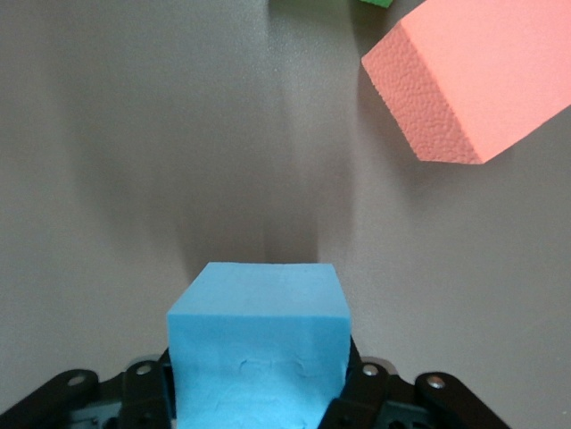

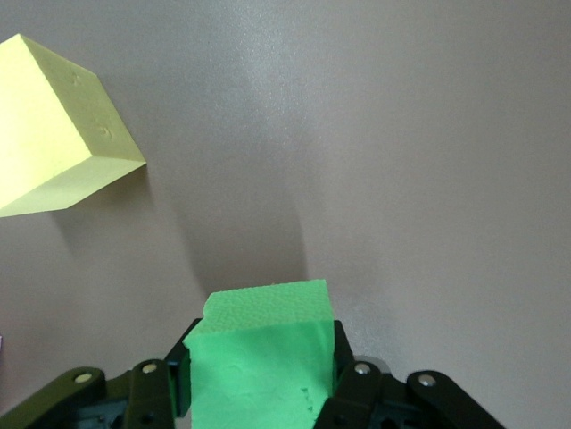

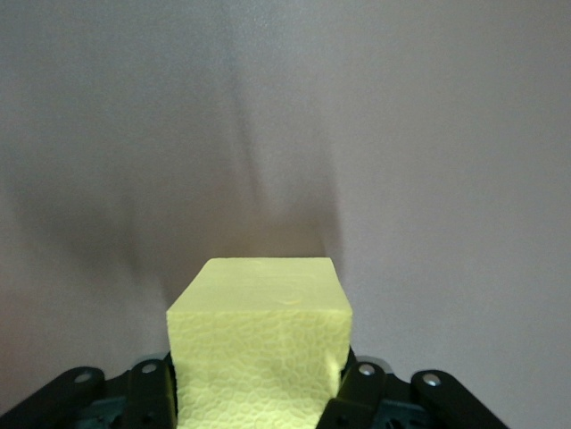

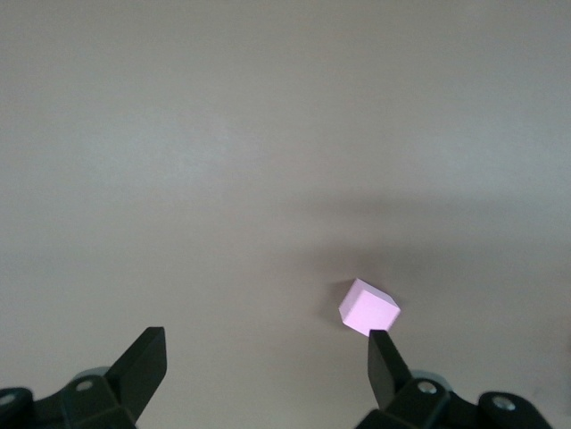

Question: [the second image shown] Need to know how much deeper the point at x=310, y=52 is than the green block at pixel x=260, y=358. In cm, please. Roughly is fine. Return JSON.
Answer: {"result_cm": 8}

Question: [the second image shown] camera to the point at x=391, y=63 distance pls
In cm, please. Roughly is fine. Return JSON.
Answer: {"result_cm": 21}

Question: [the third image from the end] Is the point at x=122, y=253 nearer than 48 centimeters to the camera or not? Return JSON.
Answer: {"result": true}

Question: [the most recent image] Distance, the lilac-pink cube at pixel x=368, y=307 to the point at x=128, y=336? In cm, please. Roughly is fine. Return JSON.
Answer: {"result_cm": 40}

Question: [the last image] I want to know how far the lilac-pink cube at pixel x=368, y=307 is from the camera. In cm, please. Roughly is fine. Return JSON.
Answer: {"result_cm": 51}

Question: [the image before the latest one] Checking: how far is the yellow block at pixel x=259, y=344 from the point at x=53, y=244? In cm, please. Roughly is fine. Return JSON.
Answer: {"result_cm": 11}

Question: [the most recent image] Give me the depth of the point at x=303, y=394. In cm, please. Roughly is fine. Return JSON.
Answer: {"result_cm": 59}

